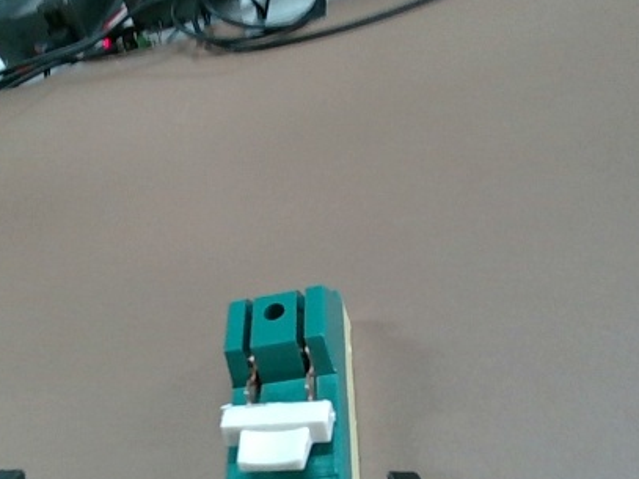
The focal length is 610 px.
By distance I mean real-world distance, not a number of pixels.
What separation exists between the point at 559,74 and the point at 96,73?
436 millimetres

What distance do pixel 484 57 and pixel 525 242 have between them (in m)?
0.183

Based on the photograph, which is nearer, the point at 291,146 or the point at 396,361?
the point at 396,361

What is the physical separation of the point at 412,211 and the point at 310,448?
0.555 ft

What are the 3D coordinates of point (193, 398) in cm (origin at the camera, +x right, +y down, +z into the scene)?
(-5.9, 7.4, 27.6)

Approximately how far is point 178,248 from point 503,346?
0.196 metres

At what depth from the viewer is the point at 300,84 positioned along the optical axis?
476 millimetres

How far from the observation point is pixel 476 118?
38.3cm

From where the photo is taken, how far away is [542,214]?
12.19 inches

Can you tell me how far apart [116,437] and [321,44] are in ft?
1.199

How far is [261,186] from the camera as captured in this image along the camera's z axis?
1.278 ft

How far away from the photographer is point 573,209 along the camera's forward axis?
1.007 ft

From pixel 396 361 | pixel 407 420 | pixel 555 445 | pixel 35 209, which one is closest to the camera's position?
pixel 555 445

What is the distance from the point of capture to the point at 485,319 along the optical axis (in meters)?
0.271

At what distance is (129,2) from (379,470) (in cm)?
57.0

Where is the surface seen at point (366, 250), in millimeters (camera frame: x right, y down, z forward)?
(24, 6, 321)

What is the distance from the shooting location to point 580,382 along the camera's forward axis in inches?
9.40

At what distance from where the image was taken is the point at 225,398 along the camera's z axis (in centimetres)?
27.2

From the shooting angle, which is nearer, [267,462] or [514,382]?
[267,462]

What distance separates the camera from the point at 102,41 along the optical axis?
0.636 metres

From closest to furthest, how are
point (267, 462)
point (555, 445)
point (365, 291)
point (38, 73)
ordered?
1. point (267, 462)
2. point (555, 445)
3. point (365, 291)
4. point (38, 73)

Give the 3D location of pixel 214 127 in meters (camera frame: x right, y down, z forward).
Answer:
(-0.080, -0.084, 0.462)

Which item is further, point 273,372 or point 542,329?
point 542,329
